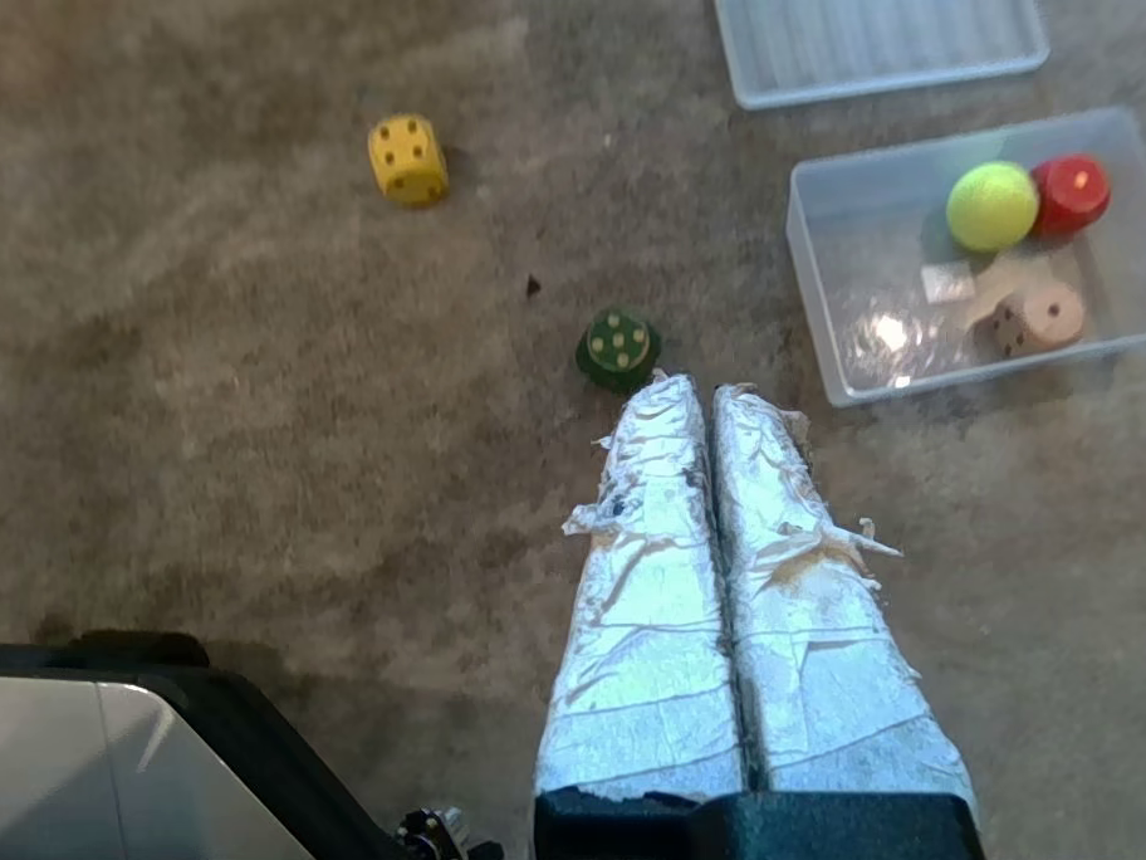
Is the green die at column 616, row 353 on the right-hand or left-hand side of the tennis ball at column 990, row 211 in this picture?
left

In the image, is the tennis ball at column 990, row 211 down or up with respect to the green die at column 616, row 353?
up

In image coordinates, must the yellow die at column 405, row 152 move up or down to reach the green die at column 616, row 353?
down

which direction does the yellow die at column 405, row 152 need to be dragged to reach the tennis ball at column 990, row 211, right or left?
right

